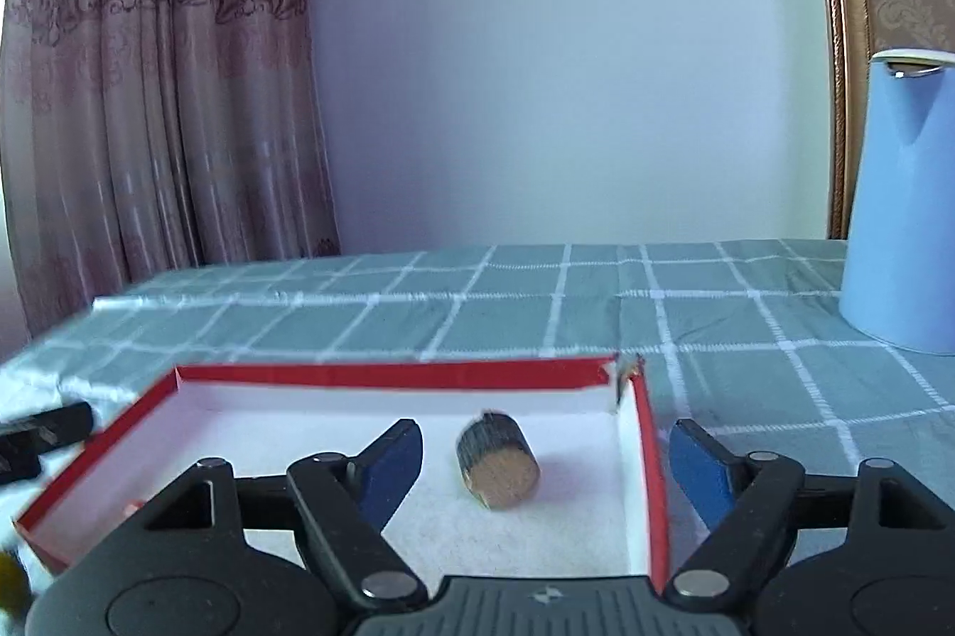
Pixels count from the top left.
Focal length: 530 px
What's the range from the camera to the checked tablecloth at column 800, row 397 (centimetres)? The checked tablecloth at column 800, row 397 sits about 30.6cm away.
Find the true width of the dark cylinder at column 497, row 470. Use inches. Approximately 1.3in.
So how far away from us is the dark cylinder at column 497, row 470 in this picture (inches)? Close to 9.1in.
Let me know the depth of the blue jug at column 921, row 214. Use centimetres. Estimated at 32.0cm.
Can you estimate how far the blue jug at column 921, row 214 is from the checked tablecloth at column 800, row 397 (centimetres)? Looks like 17.4cm.
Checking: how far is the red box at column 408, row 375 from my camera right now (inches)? 12.2in from the camera.
